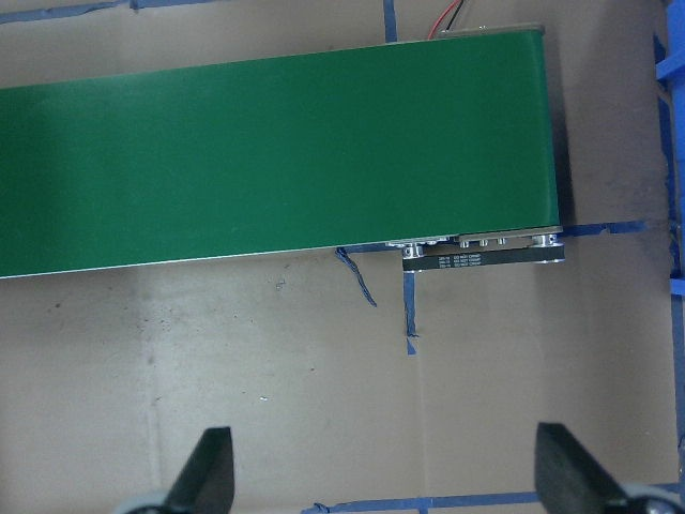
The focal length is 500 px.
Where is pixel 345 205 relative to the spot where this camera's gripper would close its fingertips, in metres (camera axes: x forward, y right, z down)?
(0.224, -0.011, -0.098)

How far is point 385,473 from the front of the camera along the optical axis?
458 millimetres

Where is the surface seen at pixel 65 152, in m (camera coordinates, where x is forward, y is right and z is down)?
(0.396, -0.222, -0.083)

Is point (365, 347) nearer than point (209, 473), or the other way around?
point (209, 473)

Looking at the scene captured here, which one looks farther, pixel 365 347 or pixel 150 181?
pixel 365 347

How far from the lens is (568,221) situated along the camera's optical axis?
447 millimetres

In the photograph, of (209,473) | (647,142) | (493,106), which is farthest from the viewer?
(647,142)

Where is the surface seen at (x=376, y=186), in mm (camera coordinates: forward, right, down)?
(384, 24, -54)

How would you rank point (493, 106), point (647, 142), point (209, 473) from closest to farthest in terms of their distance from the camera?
point (209, 473) → point (493, 106) → point (647, 142)

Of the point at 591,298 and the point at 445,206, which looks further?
the point at 591,298

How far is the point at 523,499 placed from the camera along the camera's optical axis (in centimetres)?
45.3

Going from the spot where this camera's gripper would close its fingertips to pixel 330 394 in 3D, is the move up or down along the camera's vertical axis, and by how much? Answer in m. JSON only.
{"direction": "down", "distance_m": 0.069}

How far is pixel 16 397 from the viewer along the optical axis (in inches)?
18.60

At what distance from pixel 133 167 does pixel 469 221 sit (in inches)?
10.45

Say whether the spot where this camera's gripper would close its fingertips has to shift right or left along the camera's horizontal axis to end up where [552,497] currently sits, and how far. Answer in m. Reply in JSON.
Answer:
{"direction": "right", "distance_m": 0.044}

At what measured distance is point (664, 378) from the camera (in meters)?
0.45

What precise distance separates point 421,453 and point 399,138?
0.927 feet

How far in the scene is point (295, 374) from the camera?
18.13 inches

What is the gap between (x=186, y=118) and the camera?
39.0 centimetres

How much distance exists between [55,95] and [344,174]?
0.24m

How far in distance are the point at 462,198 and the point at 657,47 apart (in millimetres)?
243

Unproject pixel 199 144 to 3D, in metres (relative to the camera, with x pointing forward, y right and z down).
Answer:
(0.390, -0.114, -0.089)

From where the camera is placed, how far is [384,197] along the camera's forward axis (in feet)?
1.26

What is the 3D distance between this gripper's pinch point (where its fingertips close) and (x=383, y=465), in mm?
328

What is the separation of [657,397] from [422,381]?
0.694ft

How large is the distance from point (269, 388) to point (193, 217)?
0.17 metres

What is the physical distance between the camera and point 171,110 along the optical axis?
0.39m
